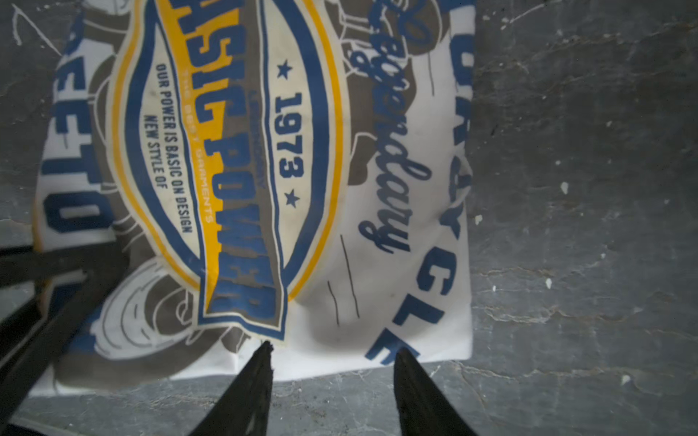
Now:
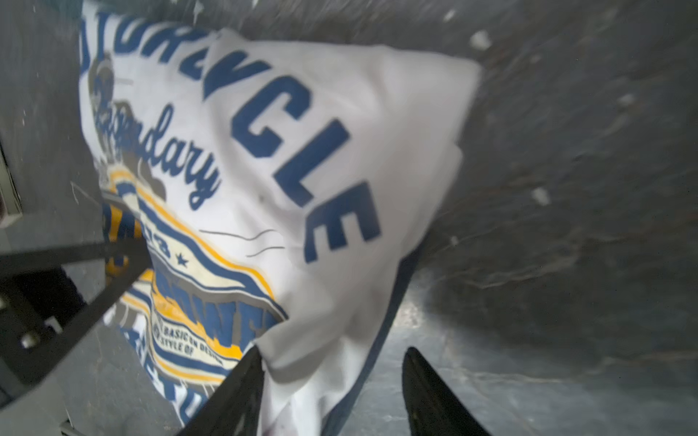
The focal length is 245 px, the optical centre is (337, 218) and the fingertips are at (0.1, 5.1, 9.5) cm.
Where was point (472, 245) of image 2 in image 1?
[502, 295]
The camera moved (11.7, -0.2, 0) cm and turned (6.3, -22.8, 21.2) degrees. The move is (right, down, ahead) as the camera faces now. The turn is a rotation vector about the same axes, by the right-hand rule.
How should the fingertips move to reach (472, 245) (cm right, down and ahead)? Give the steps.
Match in image 1: (502, 295)
Lens distortion: small
Corrected for the turn = (502, 295) rotated by (-6.3, 22.8, -21.2) degrees = (763, 247)
Shift in x = 763 − 472 = 291 px
Pixels from centre = 763 − 337 = 426 px
Depth = (focal length × move right − pixels from centre × move ahead) / shift = (245 × 11.7 − 426 × 0) / 291 = (2866.5 − 0) / 291 = 2866.5 / 291 = 9.9 cm
Right of the camera = (x − centre x) × depth / focal length = (472 − 337) × 9.9 / 245 = 5.5 cm
Down from the camera = (y − centre y) × depth / focal length = (245 − 218) × 9.9 / 245 = 1.1 cm
Offset = (right, down, depth) − fingertips = (5.5, 1.1, 9.9) − (0.1, 5.1, 9.5) = (5.4, -4.0, 0.4) cm
Would the fingertips close on that exact spot? no
